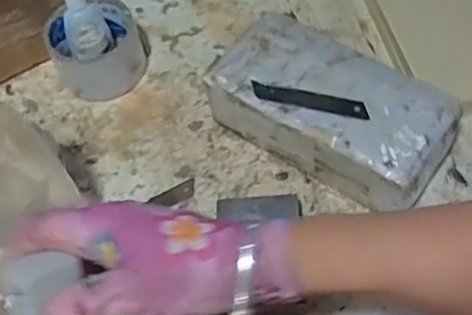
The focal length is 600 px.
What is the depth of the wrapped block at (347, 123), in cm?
53.6
